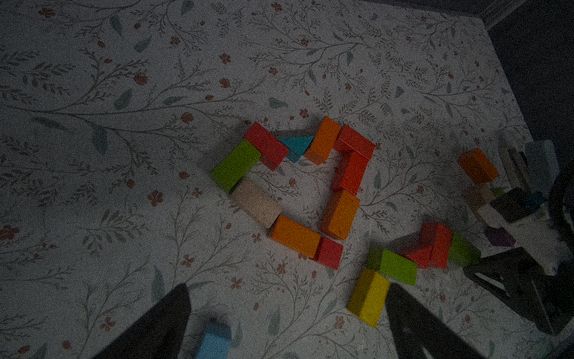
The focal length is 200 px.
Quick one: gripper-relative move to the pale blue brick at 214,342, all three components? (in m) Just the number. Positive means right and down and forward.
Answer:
(-0.073, 0.141, 0.049)
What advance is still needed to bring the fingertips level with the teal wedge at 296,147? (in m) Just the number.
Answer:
0.203
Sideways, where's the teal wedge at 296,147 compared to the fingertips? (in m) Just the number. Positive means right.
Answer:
0.014
